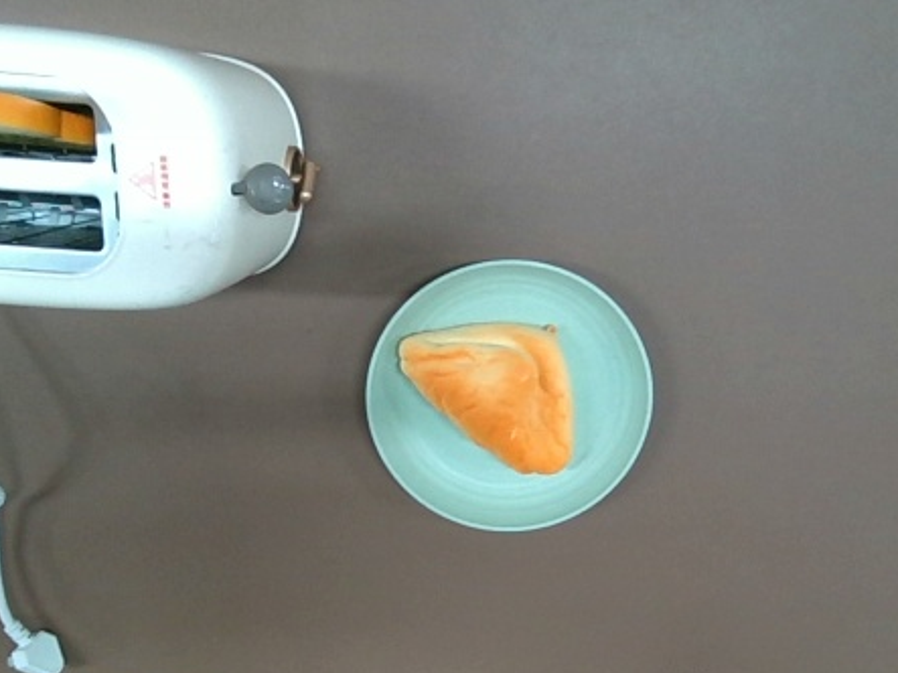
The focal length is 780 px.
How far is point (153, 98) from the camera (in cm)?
35.1
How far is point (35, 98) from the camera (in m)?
0.358
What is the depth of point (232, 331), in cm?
54.7
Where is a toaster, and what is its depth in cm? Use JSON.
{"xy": [191, 187], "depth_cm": 36.3}
